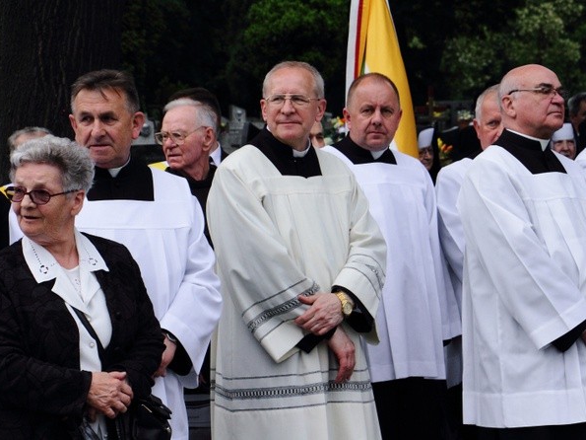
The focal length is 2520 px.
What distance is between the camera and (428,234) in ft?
47.5

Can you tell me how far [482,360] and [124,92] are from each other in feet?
7.86

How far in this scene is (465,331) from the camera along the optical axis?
12.8 m

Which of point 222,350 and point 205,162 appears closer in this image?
point 222,350

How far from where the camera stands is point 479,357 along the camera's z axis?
1255 centimetres

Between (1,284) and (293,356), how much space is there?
8.34 ft

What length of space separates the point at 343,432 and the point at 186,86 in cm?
4906

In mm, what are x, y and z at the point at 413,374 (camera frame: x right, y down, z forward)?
(670, 860, 14084)

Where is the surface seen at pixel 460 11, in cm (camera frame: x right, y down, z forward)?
(387, -481, 5830)

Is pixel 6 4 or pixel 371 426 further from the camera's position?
pixel 6 4

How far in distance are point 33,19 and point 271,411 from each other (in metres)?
5.86

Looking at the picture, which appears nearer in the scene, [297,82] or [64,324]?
[64,324]

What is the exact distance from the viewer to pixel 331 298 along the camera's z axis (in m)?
11.2

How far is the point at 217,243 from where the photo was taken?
11783 millimetres

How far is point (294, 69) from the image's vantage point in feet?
40.3

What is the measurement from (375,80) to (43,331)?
5673mm

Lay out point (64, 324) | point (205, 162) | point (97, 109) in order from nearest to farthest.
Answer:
1. point (64, 324)
2. point (97, 109)
3. point (205, 162)

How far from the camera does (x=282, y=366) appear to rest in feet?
37.3

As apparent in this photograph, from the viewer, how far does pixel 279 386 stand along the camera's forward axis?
1135cm

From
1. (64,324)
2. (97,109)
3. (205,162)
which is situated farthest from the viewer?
(205,162)

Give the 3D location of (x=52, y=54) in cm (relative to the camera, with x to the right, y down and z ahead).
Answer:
(-158, -108, 1658)

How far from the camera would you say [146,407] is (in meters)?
9.44

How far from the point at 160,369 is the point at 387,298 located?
3.72 metres
